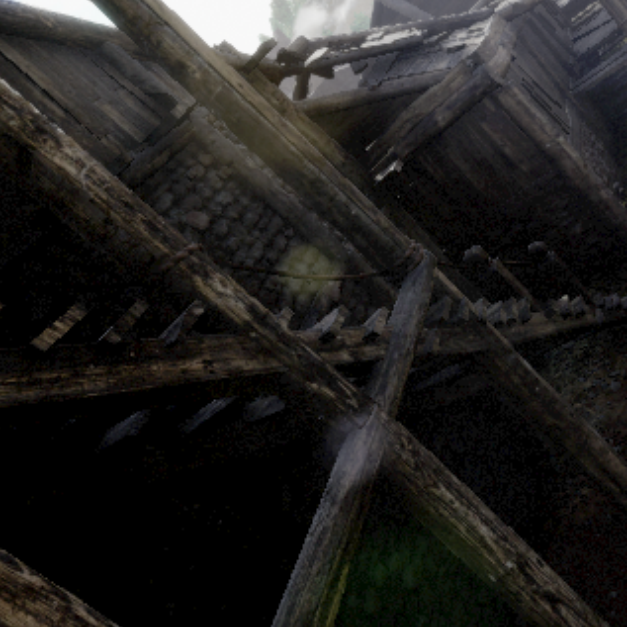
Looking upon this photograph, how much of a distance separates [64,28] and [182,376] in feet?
20.7

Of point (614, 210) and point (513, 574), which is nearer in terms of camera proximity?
point (513, 574)

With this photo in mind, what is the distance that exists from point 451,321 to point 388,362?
1.50 m

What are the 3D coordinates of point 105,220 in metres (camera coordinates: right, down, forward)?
(-1.24, -0.55, 3.88)

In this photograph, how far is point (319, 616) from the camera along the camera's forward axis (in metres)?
3.20

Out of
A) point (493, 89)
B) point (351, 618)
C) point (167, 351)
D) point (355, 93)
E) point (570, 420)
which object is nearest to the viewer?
point (167, 351)

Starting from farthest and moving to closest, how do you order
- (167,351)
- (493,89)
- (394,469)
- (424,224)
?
(424,224), (493,89), (394,469), (167,351)

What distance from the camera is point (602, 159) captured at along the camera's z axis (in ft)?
51.5

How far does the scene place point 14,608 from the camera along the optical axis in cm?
235

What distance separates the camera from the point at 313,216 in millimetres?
9444

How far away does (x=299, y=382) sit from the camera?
166 inches

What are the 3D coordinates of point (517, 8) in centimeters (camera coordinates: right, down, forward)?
(515, -764, 1625)

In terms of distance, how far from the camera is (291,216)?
920cm

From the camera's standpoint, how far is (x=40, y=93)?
24.1 ft

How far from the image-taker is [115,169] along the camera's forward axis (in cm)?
705

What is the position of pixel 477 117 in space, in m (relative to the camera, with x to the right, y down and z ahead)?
(3.40, -4.02, 13.21)

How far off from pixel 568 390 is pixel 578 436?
509cm

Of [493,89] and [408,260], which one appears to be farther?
[493,89]

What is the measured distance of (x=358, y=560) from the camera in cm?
662

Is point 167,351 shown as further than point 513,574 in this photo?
No

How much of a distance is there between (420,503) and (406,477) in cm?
22

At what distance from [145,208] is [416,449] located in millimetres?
2456

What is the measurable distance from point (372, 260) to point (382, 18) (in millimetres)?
22967
